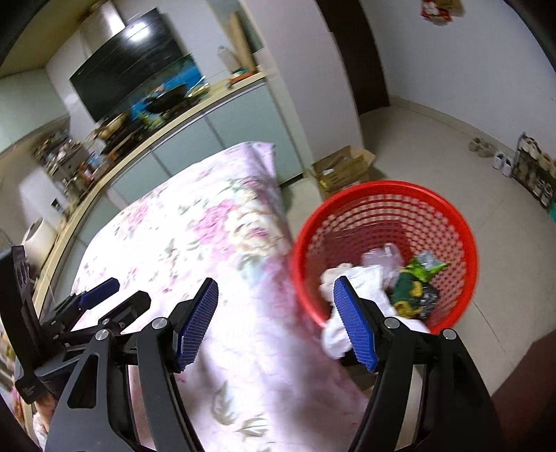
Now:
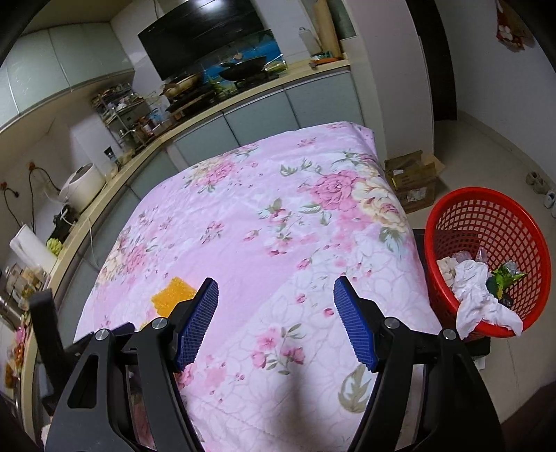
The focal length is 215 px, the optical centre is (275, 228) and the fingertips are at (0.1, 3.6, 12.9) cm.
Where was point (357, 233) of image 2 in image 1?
[221, 265]
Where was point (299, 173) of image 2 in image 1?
[191, 210]
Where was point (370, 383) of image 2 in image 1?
[235, 398]
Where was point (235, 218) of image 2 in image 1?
[145, 262]
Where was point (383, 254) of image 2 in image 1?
[237, 283]
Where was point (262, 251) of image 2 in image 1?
[159, 290]
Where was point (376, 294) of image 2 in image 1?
[230, 322]
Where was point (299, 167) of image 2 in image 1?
[192, 203]
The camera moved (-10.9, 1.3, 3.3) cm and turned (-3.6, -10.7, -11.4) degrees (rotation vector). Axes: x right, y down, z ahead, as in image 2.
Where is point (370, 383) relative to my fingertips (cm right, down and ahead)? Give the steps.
In image 1: (235, 398)
Lens distortion: too large to triangulate
Estimated depth ≈ 11.7 cm
Right of the camera ≈ 7.1 cm
Down from the camera ≈ 11.6 cm
Offset = (right, down, depth) − fingertips = (7.1, 11.6, 11.7) − (0.1, 3.6, 12.9) = (7.0, 8.0, -1.2) cm
Between the fingers? no
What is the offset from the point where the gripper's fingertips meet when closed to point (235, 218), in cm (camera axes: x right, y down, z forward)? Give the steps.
In image 1: (145, 262)
Lens distortion: too large to triangulate
Estimated depth ≈ 33.1 cm
Right of the camera ≈ -6.3 cm
Down from the camera ≈ -1.6 cm
Offset = (right, down, depth) − fingertips = (-6.3, -1.6, 33.1) − (0.1, 3.6, 12.9) = (-6.4, -5.2, 20.2) cm
Between the fingers? no
